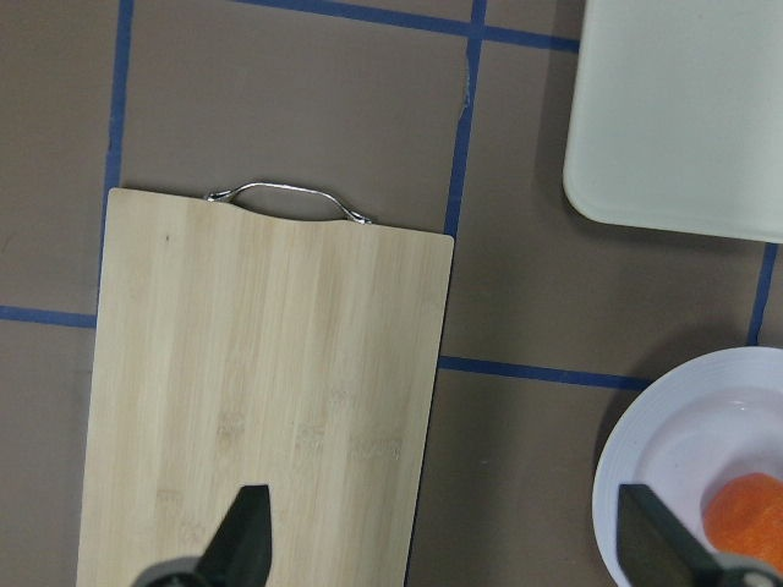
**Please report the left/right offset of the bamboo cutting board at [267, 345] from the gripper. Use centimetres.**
10.3 cm to the left.

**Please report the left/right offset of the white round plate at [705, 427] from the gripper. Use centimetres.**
22.1 cm to the right.

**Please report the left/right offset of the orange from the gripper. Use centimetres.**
23.9 cm to the right.

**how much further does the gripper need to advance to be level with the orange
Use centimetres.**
Roughly 23.4 cm.

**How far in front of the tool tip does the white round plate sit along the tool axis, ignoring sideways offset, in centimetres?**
Roughly 25.7 cm.

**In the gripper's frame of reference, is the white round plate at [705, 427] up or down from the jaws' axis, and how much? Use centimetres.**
6.9 cm down.

